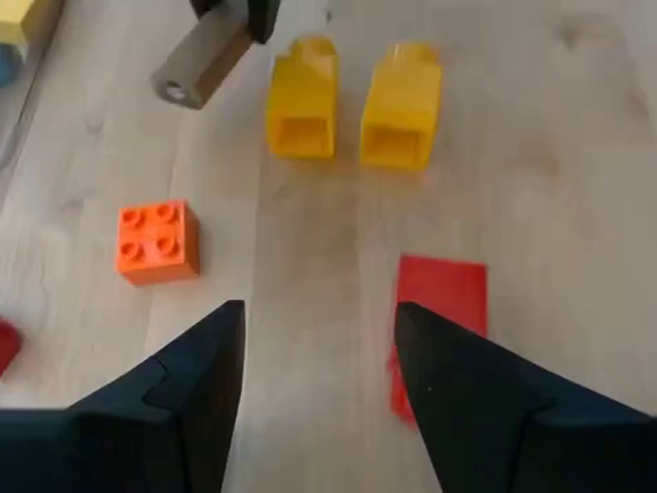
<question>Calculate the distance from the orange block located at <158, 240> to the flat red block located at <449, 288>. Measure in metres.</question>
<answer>0.12 m or so.</answer>
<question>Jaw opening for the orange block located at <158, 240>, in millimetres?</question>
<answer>Maybe 36 mm.</answer>
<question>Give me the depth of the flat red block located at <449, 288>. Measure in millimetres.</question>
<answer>Maybe 158 mm.</answer>
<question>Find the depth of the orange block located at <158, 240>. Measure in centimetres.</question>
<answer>Maybe 19 cm.</answer>
